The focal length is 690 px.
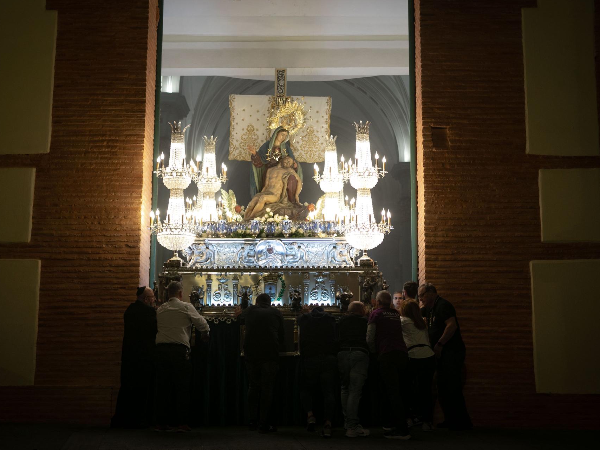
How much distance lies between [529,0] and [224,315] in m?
5.85

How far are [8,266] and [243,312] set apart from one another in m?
3.24

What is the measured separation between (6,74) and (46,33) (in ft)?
2.44

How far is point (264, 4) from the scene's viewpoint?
38.9 ft

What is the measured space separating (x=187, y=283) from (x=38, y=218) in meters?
2.34

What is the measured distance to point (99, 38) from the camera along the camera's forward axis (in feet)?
29.8

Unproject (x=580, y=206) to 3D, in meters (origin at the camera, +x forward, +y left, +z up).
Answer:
(8.78, -3.56, 0.24)

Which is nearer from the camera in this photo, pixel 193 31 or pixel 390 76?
pixel 193 31

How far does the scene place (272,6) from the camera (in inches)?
470

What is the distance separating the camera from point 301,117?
12589 millimetres

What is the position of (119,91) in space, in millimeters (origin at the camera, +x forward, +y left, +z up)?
(8999, 2367, 1747)

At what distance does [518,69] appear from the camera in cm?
913

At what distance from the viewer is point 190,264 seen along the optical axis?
10.4 meters

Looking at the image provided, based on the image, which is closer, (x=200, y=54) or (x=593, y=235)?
(x=593, y=235)

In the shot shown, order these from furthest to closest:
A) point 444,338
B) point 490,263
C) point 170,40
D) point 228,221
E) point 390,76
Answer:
point 390,76 > point 170,40 > point 228,221 > point 490,263 > point 444,338

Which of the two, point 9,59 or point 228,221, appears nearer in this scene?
point 9,59

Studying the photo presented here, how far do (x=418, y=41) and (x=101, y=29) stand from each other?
424 centimetres

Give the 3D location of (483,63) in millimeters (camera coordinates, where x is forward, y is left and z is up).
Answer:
(9146, -2423, 2143)

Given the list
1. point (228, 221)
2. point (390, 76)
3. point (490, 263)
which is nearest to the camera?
point (490, 263)

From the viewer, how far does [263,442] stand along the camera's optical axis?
6.58 metres

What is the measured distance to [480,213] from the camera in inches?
346

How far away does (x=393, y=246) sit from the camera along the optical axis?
2406 centimetres

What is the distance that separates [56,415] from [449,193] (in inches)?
219
